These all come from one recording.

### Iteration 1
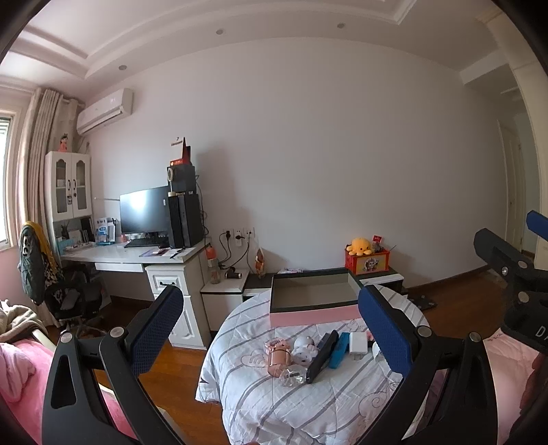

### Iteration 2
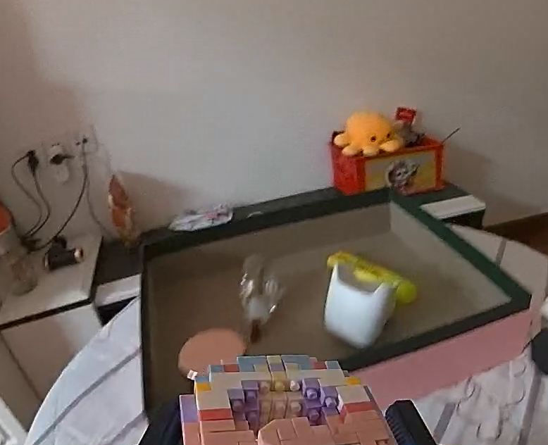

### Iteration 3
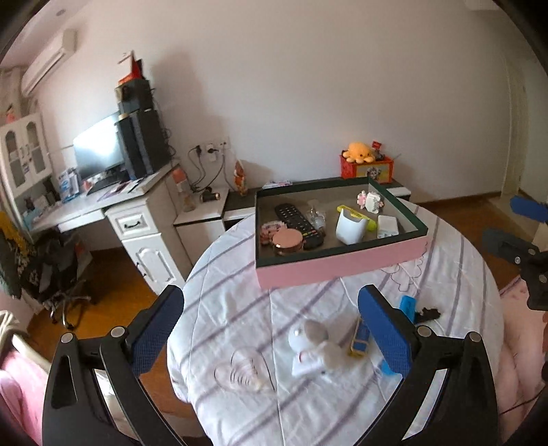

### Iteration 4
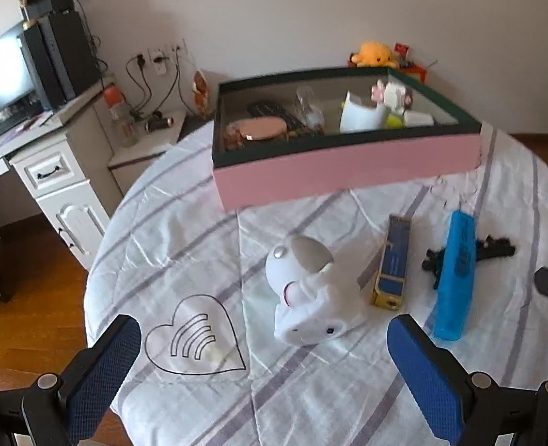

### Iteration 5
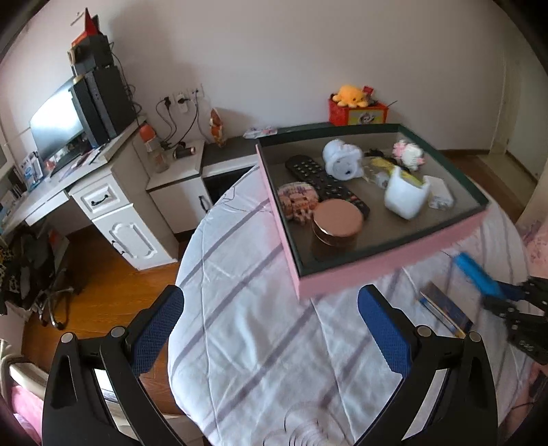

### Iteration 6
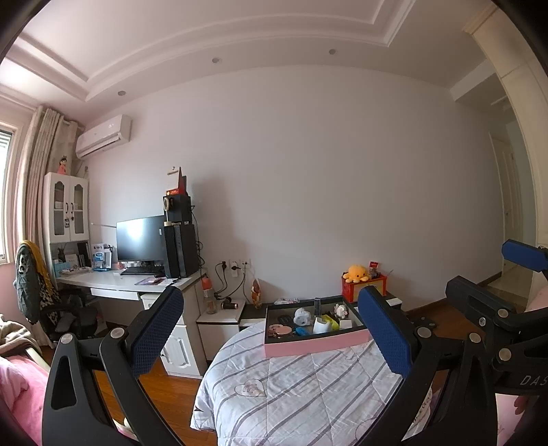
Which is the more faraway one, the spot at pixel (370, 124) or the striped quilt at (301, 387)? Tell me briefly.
The spot at pixel (370, 124), it's more distant.
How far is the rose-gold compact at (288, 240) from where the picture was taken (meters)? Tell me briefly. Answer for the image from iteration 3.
The camera is 0.31 m from the rose-gold compact at (288, 240).
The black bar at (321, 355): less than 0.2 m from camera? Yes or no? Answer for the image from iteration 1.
no
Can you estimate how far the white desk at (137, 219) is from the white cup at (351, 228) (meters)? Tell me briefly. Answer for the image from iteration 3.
Around 0.99 m, point to point.
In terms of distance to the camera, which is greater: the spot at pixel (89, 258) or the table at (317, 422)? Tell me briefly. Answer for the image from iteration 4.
That's the spot at pixel (89, 258).
